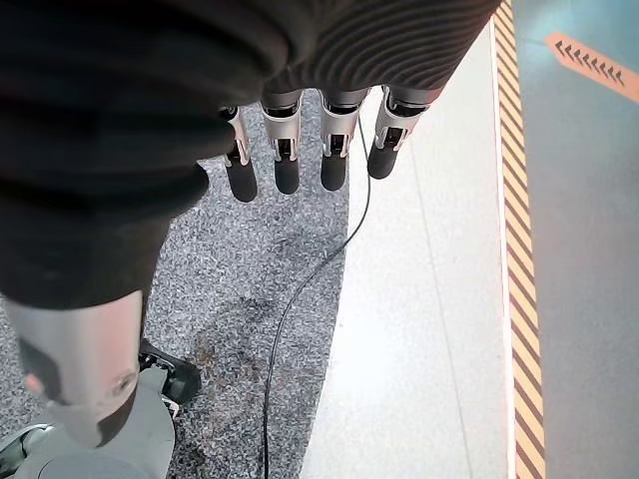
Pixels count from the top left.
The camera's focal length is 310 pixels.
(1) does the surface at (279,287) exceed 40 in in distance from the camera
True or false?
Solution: False.
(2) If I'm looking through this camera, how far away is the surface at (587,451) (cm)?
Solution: 72.3 cm.
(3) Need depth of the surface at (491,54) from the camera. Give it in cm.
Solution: 104.1 cm.
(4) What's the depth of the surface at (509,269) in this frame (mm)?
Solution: 810 mm.
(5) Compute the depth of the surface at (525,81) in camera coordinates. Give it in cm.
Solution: 107.1 cm.
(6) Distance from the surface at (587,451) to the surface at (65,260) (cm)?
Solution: 106.6 cm.
